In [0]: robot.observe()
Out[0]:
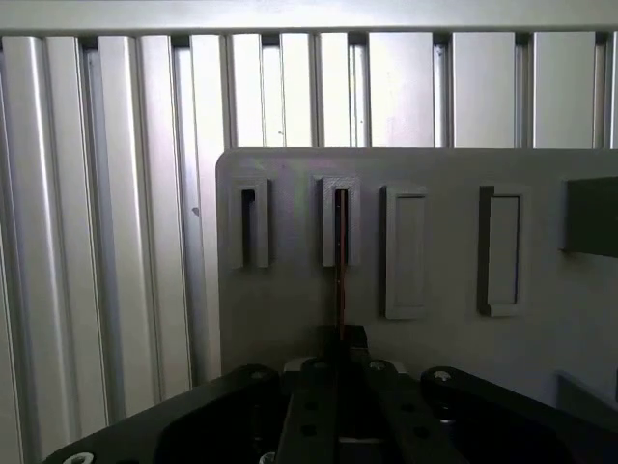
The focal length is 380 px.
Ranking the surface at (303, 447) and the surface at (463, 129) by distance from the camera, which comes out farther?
surface at (463, 129)
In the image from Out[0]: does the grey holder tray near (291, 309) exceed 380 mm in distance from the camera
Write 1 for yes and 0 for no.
0
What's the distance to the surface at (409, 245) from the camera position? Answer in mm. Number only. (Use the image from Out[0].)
166
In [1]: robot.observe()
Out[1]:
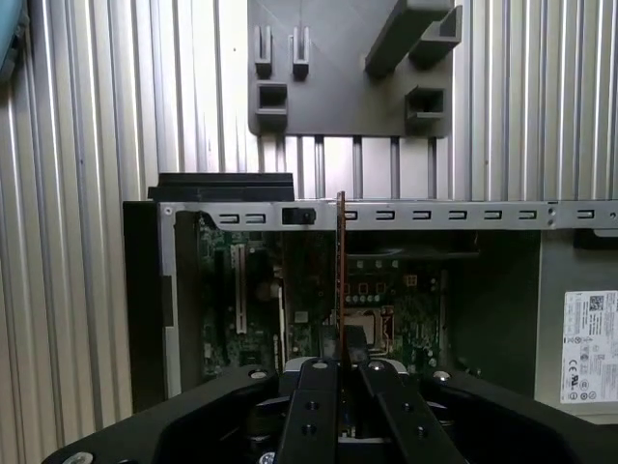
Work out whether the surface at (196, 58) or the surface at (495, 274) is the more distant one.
surface at (196, 58)
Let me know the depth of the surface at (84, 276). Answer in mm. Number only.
383
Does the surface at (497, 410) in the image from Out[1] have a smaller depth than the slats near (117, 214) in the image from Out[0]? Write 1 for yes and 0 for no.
1
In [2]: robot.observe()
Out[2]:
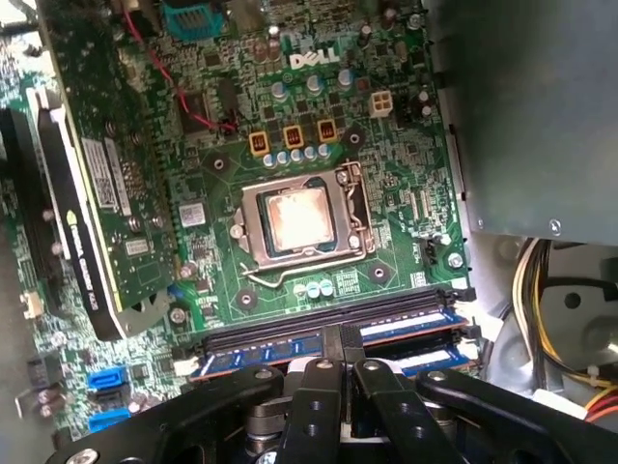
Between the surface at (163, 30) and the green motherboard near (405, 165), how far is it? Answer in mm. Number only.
149
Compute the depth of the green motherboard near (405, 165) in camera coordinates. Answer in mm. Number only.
210
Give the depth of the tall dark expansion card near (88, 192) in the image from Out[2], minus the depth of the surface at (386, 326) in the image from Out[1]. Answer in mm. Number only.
-256
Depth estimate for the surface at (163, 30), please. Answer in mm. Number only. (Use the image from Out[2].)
202
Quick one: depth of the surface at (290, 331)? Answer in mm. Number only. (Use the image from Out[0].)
171
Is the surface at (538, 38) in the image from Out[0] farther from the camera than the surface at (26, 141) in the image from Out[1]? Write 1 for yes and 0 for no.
0
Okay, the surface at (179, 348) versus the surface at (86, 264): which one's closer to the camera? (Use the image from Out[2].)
surface at (86, 264)
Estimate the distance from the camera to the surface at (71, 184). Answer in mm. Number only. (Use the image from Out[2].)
135
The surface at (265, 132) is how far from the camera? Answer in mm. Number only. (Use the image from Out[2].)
205
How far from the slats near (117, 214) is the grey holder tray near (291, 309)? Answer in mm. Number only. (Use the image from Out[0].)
90
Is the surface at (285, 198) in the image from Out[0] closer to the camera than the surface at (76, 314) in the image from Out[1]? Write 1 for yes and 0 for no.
1
